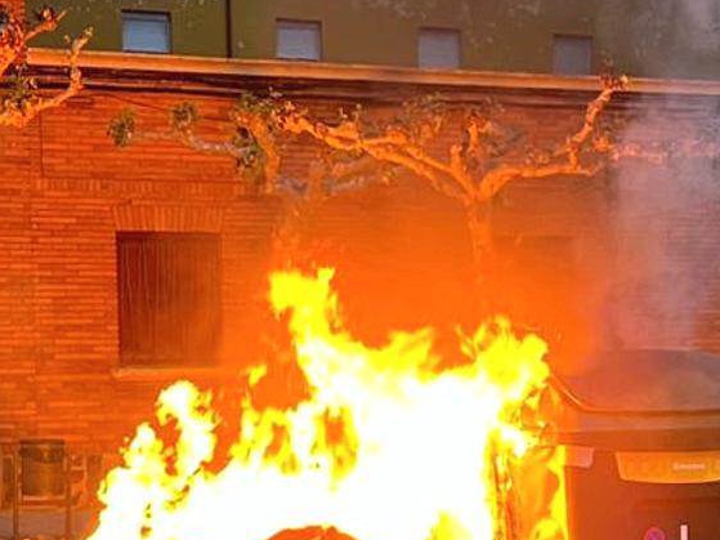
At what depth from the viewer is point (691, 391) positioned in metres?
7.96

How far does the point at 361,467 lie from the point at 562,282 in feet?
25.2

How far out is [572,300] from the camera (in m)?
15.7

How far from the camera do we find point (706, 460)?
311 inches

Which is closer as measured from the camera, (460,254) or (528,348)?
(528,348)

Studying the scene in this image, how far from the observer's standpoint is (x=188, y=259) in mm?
14379

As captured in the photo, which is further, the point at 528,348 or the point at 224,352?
the point at 224,352

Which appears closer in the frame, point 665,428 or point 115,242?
point 665,428

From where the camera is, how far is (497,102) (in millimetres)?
15250

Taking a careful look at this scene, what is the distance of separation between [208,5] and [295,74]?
14.0 metres

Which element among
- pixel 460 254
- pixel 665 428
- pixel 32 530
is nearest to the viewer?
pixel 665 428

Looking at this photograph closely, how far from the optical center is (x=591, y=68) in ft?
101

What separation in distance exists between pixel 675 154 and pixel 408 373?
775 centimetres

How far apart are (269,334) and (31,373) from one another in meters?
2.25

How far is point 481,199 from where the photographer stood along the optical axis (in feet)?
44.1

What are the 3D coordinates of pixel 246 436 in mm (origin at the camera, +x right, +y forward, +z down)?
(-604, 8253, 888)

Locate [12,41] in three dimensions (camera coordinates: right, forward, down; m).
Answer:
(-2.18, 9.70, -1.43)

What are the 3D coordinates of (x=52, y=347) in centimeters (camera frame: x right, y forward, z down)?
(-274, 1368, 68)

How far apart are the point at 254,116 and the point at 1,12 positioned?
11.7ft

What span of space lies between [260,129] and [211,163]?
49.8 inches

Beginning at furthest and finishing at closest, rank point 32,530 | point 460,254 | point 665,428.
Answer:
point 460,254 > point 32,530 > point 665,428

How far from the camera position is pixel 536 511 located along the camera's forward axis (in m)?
7.93

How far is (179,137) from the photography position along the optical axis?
43.2 ft
